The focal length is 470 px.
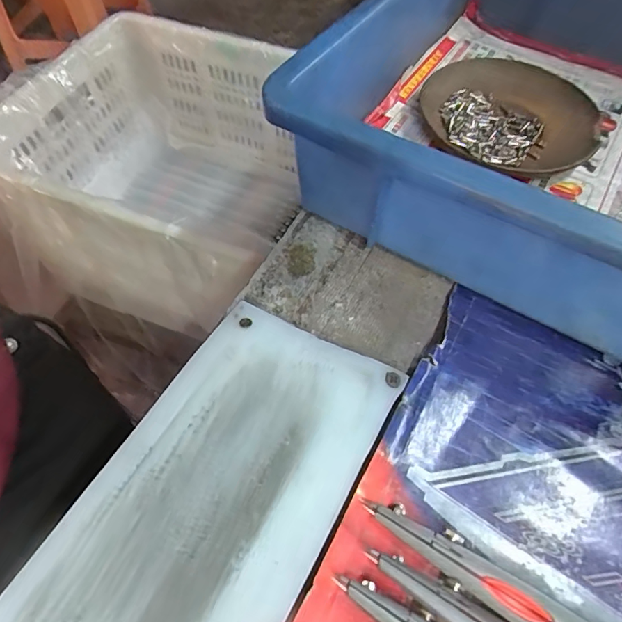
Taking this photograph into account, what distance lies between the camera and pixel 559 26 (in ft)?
1.56

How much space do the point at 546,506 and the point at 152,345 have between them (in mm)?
579

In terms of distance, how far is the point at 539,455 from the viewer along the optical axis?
0.697 ft

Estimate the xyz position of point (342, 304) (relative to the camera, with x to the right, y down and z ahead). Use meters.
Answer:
(0.017, -0.004, 0.252)

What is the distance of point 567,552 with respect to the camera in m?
0.19

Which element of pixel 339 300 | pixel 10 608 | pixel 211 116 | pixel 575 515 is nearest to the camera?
pixel 10 608

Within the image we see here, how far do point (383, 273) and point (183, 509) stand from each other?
0.15m

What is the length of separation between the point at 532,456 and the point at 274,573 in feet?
0.40

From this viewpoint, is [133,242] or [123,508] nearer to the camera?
[123,508]

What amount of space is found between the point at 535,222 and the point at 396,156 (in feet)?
0.20

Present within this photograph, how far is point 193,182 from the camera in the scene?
0.81m

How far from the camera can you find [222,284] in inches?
19.61

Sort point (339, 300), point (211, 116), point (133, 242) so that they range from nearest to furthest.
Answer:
1. point (339, 300)
2. point (133, 242)
3. point (211, 116)

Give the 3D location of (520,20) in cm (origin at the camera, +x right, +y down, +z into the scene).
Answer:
(20.9, -29.0, 47.1)

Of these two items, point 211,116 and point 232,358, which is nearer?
point 232,358

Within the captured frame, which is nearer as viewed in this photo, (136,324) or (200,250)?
(200,250)

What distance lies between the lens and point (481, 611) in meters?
0.17

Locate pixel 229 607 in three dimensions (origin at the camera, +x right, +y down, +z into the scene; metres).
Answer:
(-0.030, 0.108, 0.172)

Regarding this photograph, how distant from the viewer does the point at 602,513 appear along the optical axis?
0.659 ft

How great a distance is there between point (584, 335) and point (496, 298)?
4.5cm

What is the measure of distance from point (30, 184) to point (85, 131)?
0.760 feet

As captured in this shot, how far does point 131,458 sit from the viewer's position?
200 mm

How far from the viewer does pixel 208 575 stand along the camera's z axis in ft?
0.58
